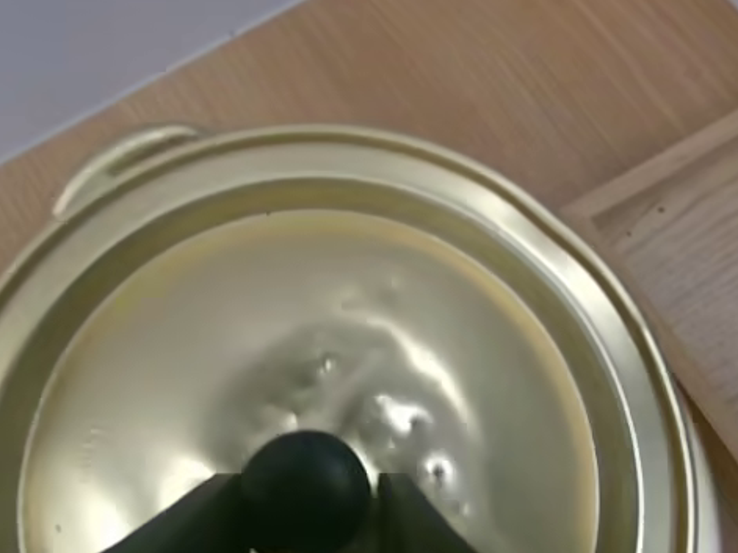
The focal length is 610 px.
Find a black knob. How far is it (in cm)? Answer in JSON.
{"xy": [306, 484], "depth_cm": 11.5}
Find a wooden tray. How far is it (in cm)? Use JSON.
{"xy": [737, 231], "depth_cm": 21.6}
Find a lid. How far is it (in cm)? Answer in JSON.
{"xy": [232, 292], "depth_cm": 14.2}
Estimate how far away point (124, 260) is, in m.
0.141
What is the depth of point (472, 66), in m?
0.251
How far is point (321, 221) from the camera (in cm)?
14.6
